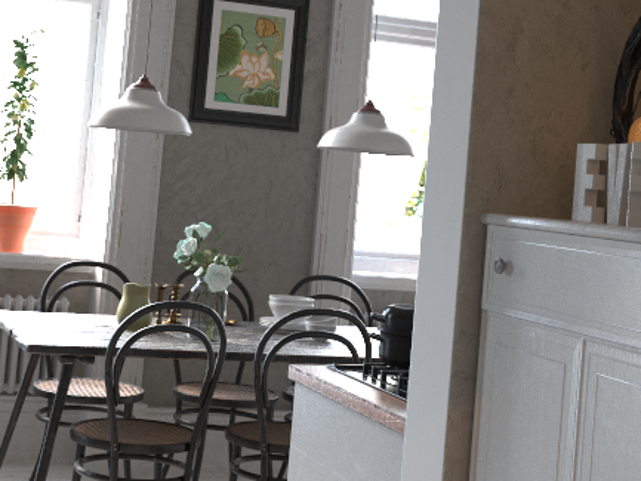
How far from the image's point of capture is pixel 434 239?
257cm

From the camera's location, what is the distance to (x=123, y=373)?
18.7ft

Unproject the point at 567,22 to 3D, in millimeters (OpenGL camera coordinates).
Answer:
(477, 420, -2519)

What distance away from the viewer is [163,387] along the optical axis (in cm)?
579

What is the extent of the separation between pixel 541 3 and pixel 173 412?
364cm

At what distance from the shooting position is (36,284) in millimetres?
5761

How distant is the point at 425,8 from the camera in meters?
10.5

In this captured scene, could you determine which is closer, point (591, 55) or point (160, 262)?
point (591, 55)

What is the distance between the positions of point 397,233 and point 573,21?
8.01 metres

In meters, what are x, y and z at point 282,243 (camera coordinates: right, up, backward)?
(-0.18, -0.01, -5.94)

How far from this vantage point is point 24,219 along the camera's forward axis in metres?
5.67

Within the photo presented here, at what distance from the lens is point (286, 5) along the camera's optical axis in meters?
5.86

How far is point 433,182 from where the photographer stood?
102 inches

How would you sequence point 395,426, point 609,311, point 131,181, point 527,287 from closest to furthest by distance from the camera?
1. point 609,311
2. point 527,287
3. point 395,426
4. point 131,181

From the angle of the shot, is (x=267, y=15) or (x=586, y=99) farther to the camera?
(x=267, y=15)

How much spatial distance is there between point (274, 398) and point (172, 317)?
58cm

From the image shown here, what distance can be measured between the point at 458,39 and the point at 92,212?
365 centimetres

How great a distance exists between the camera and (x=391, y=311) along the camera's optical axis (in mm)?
3249

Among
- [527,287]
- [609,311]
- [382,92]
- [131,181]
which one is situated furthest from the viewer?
[382,92]

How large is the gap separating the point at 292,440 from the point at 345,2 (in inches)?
120

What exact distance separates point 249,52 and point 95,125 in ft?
4.53

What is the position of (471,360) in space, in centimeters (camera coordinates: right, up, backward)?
(28, -22, -249)

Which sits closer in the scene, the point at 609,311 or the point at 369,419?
the point at 609,311
